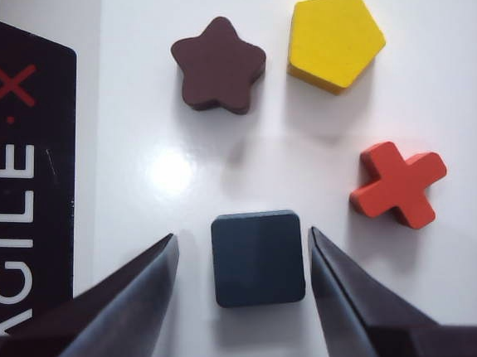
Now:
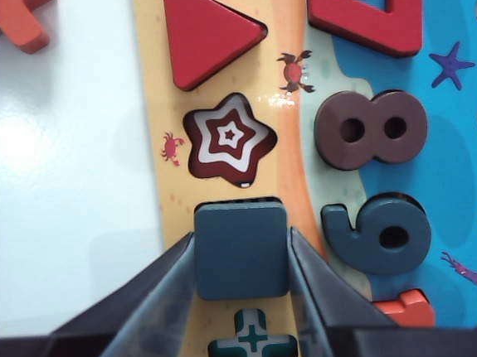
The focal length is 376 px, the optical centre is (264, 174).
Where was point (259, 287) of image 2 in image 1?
moved
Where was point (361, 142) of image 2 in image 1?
out of view
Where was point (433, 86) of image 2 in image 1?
out of view
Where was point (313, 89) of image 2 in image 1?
out of view
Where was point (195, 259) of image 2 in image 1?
on the gripper
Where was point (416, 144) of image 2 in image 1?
out of view
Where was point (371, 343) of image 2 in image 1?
on the gripper
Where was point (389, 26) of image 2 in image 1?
out of view
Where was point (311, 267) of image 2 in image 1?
on the gripper
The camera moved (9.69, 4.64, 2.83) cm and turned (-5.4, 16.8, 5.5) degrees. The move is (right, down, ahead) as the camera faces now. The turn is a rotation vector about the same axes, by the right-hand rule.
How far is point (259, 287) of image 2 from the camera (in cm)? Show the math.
Same point in image 1: it moved, so can't triangulate
Depth by eye ≈ 11.2 cm
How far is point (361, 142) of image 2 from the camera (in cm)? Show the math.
Same point in image 1: out of view, so can't triangulate
Depth by eye ≈ 13.6 cm
